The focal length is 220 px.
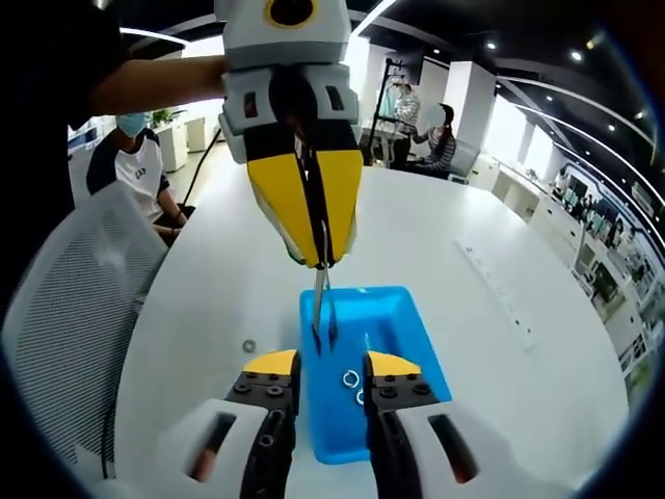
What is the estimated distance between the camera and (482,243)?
0.458 m

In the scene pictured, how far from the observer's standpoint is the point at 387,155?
7.055ft

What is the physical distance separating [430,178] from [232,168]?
74.6cm

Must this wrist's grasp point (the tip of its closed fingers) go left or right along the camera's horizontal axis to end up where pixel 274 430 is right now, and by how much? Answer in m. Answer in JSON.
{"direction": "left", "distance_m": 0.022}

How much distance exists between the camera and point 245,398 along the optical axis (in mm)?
63

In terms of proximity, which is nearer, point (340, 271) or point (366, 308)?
point (366, 308)

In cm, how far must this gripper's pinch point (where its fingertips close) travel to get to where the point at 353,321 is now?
13.1

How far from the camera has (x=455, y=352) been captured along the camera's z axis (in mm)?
234

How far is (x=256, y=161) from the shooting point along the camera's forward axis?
0.081 m

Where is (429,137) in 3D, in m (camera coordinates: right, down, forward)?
(0.927, -1.134, 1.773)

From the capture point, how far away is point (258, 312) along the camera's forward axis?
25.1 cm

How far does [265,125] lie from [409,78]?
191.8 cm

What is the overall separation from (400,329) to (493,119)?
5054 millimetres

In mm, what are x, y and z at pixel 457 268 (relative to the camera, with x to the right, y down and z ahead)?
(233, 27, 368)

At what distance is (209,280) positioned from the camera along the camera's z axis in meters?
0.274

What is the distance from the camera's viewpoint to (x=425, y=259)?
14.85 inches

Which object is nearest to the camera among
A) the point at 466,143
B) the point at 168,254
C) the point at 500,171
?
the point at 168,254

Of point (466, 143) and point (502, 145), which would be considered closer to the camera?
point (466, 143)

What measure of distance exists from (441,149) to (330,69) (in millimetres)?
2061

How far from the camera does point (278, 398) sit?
6.6 centimetres

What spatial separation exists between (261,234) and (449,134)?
6.569ft

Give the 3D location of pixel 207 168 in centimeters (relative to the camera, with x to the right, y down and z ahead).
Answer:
(-176.4, -119.0, 252.4)

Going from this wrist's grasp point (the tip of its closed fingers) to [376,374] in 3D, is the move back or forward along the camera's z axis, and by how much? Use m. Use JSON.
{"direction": "back", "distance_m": 0.044}

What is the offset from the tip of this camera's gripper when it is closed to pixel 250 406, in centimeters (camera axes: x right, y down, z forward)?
(-3.2, -1.1, -6.9)

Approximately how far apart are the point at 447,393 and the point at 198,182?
9.315 feet

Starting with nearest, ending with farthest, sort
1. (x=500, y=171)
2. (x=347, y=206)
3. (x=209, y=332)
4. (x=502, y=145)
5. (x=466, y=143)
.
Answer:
1. (x=347, y=206)
2. (x=209, y=332)
3. (x=466, y=143)
4. (x=500, y=171)
5. (x=502, y=145)

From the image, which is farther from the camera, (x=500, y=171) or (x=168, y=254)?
(x=500, y=171)
